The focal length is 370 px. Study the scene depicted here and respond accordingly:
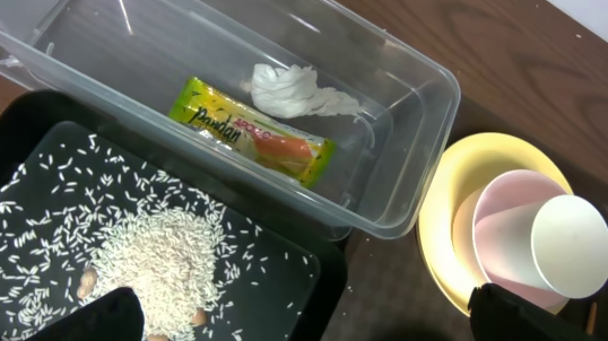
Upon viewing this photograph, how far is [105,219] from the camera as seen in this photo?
0.282 meters

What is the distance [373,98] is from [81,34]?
0.256 metres

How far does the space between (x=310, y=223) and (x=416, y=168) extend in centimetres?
10.4

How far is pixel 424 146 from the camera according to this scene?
259 millimetres

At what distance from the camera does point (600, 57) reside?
1.484 feet

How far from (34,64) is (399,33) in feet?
1.061

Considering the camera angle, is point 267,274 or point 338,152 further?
point 338,152

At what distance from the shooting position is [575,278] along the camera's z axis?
27.3 centimetres

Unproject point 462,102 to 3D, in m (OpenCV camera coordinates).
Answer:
(0.166, -0.072, 0.384)

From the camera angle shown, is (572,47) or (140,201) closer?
(140,201)

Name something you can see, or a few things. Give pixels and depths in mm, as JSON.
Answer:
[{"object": "wrapper", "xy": [250, 132], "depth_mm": 309}, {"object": "white cup", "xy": [570, 243], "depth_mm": 282}, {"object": "crumpled tissue", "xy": [295, 90], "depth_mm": 305}]

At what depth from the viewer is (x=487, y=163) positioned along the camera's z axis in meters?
0.370

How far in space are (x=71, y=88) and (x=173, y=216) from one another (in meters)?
0.116

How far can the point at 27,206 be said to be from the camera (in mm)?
272

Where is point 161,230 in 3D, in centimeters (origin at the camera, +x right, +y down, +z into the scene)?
(-11.3, 4.8, 29.0)

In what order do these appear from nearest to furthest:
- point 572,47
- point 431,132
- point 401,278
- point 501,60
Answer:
point 431,132, point 401,278, point 501,60, point 572,47

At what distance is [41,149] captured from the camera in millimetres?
282

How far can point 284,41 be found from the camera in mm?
330
